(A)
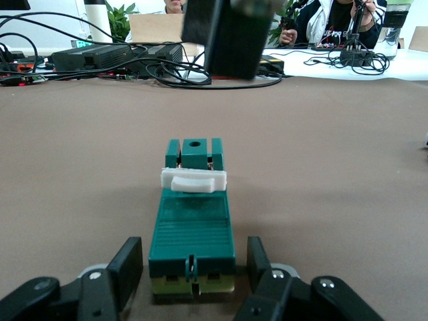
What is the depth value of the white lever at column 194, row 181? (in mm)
147 millimetres
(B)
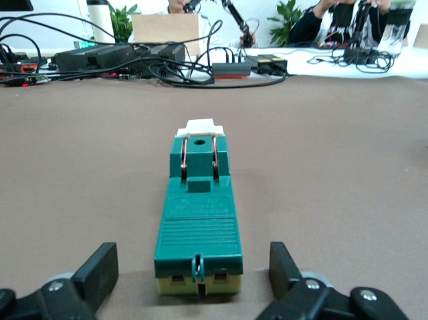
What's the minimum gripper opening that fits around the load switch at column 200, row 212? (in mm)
43 millimetres
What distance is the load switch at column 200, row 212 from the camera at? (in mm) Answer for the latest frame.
149 millimetres
